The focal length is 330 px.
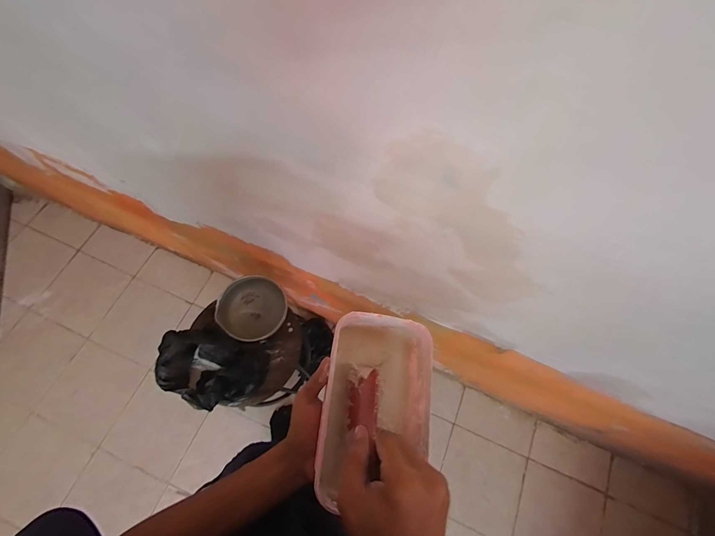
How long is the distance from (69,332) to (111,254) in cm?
36.9

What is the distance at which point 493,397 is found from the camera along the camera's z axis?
4.393 feet

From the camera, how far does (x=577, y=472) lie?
1.28m

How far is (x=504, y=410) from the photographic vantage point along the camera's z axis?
1327 millimetres

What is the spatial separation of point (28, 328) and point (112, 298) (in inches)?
12.90

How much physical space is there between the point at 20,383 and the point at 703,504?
2643mm

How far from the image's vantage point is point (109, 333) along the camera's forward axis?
4.567 ft

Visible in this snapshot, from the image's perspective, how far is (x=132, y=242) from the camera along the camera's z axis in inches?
60.94

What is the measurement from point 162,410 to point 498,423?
1339 mm

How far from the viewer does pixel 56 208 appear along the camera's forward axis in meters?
1.62

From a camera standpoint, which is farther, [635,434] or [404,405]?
[635,434]

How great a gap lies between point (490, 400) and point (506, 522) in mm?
419

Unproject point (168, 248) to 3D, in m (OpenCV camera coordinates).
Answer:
(-0.878, -0.092, 1.519)

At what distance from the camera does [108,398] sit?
1287 mm

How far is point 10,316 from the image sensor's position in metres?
1.39

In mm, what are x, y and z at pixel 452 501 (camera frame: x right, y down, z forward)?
(355, 864, 1204)

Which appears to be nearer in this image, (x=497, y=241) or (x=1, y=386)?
(x=497, y=241)

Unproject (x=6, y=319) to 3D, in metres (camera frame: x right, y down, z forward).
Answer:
(-1.472, 0.215, 1.371)

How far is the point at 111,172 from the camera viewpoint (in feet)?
2.93

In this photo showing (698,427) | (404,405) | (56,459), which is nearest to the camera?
(404,405)

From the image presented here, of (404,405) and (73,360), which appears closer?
(404,405)

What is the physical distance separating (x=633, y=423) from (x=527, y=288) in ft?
2.71

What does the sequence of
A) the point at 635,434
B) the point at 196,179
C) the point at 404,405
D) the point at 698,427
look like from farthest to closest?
the point at 635,434 → the point at 698,427 → the point at 196,179 → the point at 404,405
